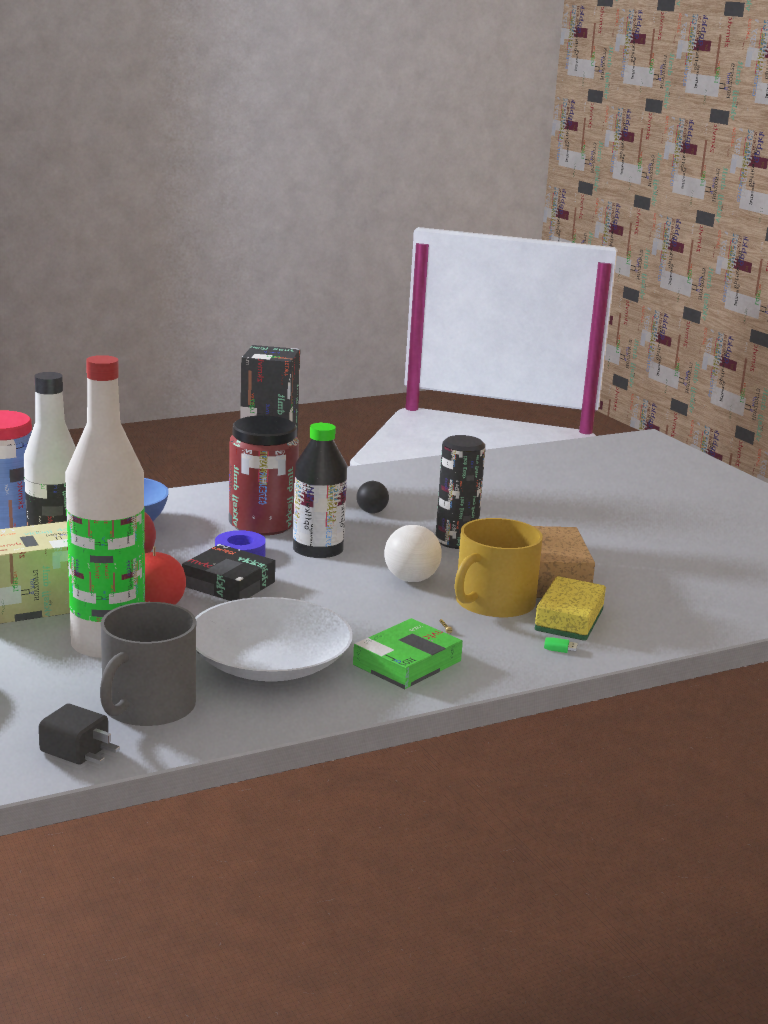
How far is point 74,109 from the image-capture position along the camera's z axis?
3846mm

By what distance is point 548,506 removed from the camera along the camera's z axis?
6.105ft

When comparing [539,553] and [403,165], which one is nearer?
[539,553]

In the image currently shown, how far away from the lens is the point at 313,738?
126.9cm

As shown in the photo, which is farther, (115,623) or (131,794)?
(115,623)

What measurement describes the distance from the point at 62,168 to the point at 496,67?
1478 mm

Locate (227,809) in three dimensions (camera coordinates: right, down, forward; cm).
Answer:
(-26.7, 50.7, 234.1)

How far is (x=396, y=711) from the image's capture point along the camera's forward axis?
1322 millimetres

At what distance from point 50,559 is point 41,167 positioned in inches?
105.71

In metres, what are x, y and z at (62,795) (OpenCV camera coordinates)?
(-0.272, 0.240, 1.163)

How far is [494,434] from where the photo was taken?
285.5 centimetres

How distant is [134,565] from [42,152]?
278.0cm

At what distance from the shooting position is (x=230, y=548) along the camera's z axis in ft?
5.234

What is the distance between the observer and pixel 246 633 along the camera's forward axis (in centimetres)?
144.2

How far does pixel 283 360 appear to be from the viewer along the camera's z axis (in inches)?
68.73

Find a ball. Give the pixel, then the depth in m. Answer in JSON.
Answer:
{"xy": [413, 553], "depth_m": 1.566}

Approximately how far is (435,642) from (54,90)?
9.480ft

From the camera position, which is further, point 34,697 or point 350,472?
point 350,472
